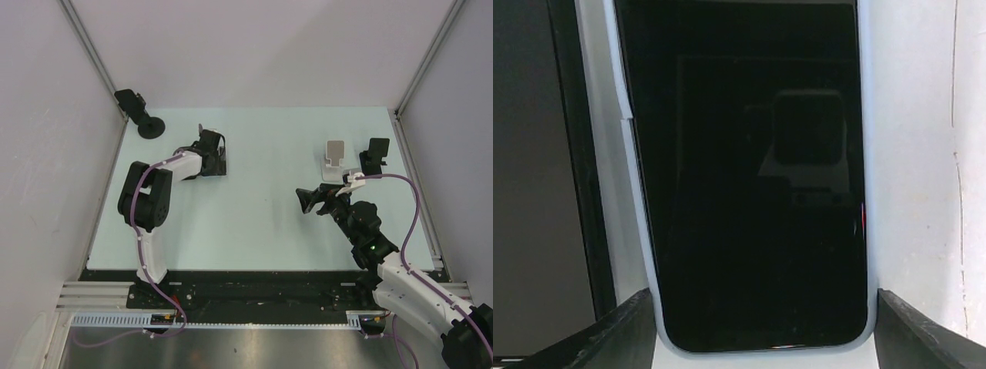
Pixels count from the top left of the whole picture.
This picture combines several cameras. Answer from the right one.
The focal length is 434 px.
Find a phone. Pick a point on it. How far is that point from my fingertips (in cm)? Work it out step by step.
Where the fingertips would meet: pixel (767, 292), depth ≈ 14.9 cm
Phone: pixel (747, 171), depth ≈ 13.1 cm
Ahead = object depth - fingertip depth = 13.1 - 14.9 = -1.8 cm
Right of the fingertips ≈ -0.6 cm
Down from the fingertips ≈ -3.9 cm
Distance = sqrt(ahead^2 + right^2 + down^2) = sqrt((-1.8)^2 + (-0.6)^2 + (-3.9)^2) = 4.3 cm
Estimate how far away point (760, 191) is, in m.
0.13
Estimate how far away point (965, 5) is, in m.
0.13
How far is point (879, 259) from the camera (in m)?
0.15
